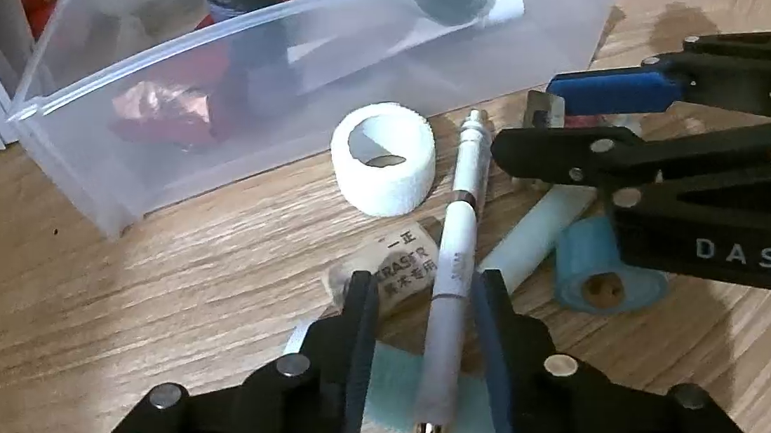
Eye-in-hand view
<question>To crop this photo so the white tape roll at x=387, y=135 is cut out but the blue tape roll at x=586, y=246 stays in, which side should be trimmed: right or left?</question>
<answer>left</answer>
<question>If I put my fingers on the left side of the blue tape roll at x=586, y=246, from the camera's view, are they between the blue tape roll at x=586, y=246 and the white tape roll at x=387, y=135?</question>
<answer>yes</answer>
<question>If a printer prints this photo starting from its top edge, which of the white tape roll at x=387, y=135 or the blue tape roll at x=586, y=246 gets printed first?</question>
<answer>the white tape roll</answer>
